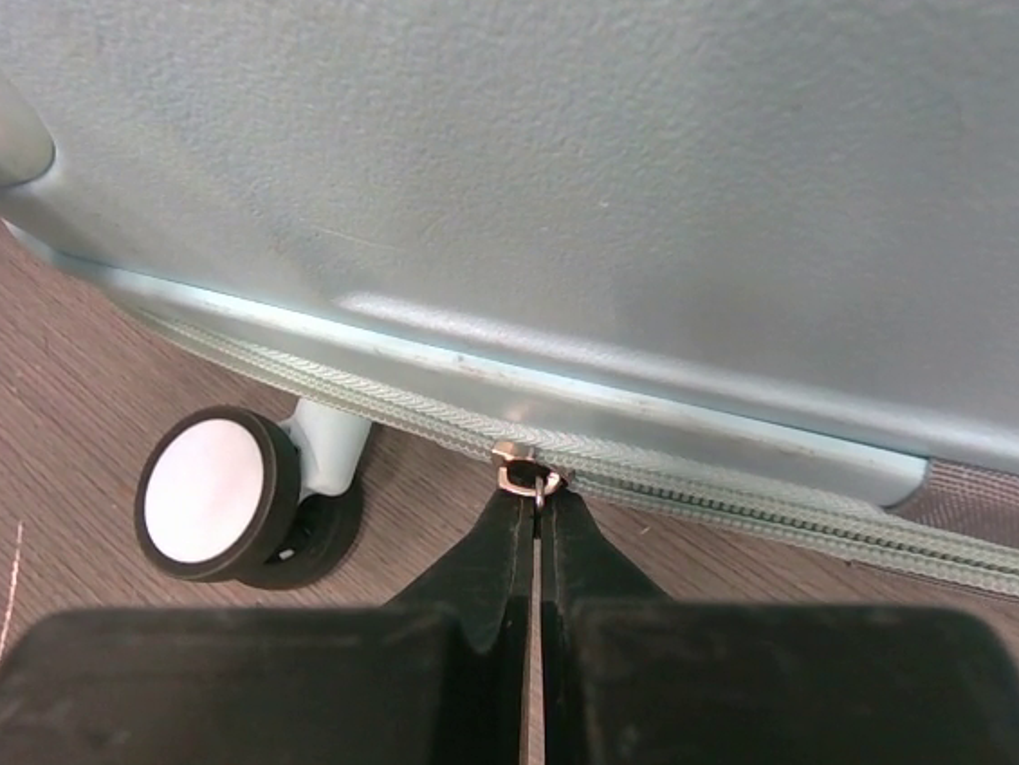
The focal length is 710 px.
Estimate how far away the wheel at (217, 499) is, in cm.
22.3
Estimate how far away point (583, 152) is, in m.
0.062
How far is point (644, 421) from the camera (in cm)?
10.7
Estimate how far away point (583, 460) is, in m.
0.122
